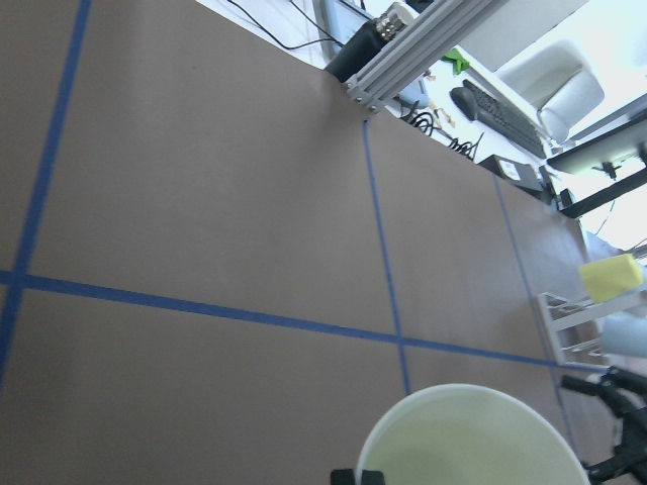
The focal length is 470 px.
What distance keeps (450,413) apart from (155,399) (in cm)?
22.6

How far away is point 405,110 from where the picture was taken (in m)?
1.019

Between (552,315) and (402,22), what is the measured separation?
1.938ft

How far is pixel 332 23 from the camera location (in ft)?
3.167

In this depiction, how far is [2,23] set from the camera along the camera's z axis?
395 mm

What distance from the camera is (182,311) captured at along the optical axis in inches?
15.49

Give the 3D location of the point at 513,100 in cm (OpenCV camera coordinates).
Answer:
(67.3, -51.6, 167.4)

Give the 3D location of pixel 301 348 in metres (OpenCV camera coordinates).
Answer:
(-0.022, 0.101, 0.461)

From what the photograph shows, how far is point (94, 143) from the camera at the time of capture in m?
0.405

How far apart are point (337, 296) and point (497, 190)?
0.589 metres

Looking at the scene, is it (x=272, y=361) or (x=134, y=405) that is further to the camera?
(x=272, y=361)

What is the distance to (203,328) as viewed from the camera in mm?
400

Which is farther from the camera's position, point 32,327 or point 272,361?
point 272,361

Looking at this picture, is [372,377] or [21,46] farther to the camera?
[372,377]

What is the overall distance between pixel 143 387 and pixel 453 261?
20.25 inches

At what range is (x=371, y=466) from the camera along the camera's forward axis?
8.55 inches

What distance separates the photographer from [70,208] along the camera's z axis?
367 millimetres

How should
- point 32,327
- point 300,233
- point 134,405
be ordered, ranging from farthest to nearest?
point 300,233
point 134,405
point 32,327

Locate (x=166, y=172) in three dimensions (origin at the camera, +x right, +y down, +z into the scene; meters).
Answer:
(-0.148, -0.069, 0.442)

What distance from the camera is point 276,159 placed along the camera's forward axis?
0.555m

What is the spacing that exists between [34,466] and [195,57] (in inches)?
16.98

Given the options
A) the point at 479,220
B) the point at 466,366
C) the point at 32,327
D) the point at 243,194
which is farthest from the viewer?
the point at 479,220

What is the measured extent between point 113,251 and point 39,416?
131 mm
